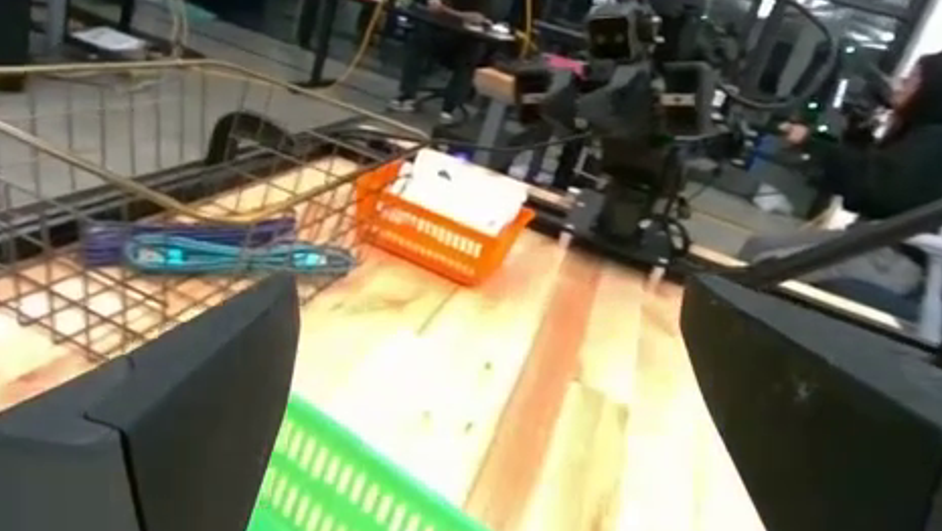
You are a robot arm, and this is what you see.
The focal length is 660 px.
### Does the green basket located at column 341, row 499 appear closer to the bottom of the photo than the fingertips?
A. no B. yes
B.

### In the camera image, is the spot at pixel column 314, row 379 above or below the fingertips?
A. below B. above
A.

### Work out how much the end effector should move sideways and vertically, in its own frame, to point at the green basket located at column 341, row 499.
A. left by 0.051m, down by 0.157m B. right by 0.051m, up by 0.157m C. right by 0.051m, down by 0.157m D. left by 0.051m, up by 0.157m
A.

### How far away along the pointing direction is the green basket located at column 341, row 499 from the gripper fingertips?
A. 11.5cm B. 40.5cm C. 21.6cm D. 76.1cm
A.

